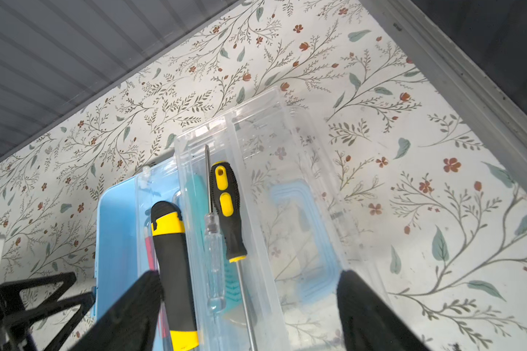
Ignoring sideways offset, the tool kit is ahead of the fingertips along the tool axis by 12 cm.
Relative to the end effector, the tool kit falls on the left.
